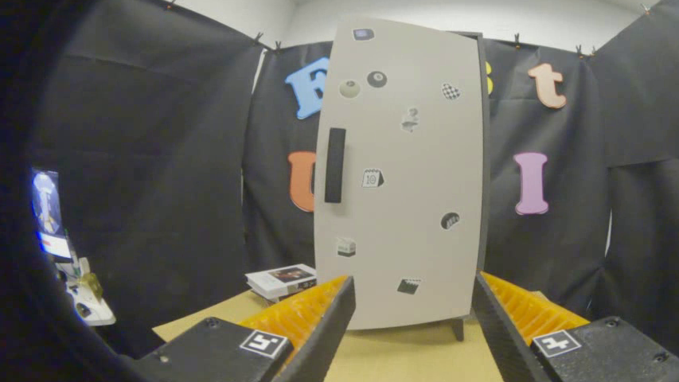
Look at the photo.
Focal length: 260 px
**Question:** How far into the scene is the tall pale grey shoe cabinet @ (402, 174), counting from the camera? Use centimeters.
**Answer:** 48.5

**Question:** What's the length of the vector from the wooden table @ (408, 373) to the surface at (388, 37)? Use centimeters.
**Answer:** 88.3

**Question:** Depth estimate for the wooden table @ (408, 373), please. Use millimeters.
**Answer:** 453

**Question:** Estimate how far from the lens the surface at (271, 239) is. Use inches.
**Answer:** 50.1

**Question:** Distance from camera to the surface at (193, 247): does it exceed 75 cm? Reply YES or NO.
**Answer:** YES

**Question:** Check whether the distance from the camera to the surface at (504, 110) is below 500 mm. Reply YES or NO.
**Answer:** NO

